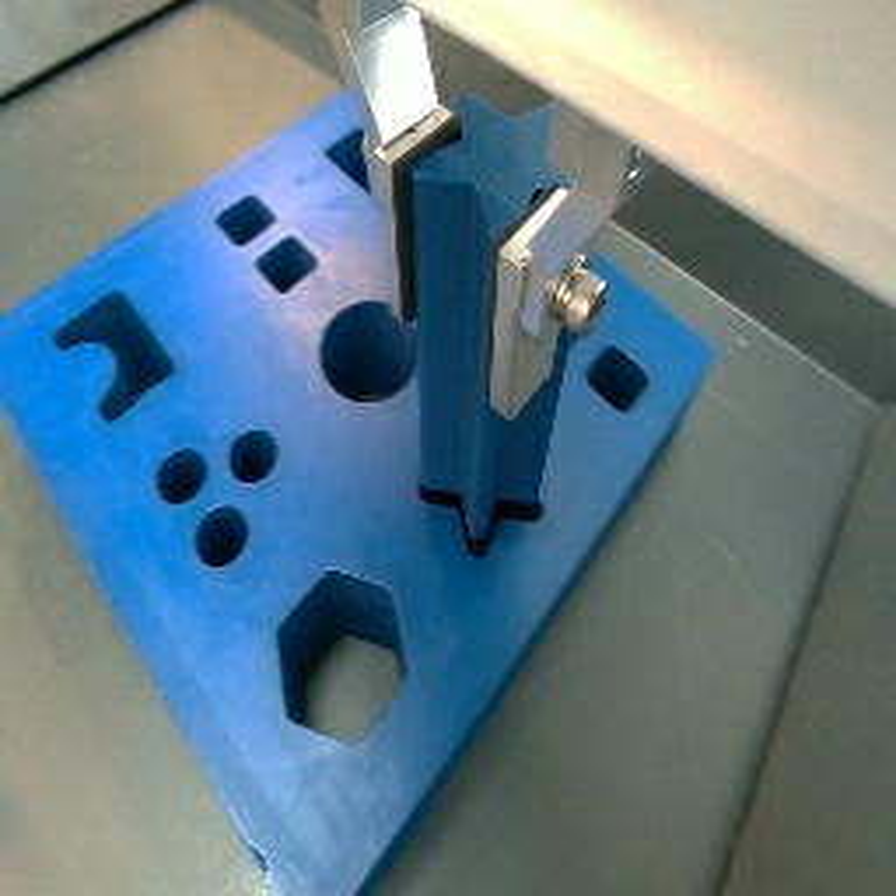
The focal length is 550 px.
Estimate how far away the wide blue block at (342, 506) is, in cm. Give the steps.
Actual size ≈ 24.0 cm
Edges: (37, 295), (533, 638)
Size in the image = sqrt((533 - 37)^2 + (638 - 295)^2) = 603 px
Depth = focal length * actual size / size in the image = 550 * 24.0 / 603 = 21.9 cm
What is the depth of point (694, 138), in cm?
7.0
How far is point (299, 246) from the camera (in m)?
0.266
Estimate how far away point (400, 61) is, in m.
0.123
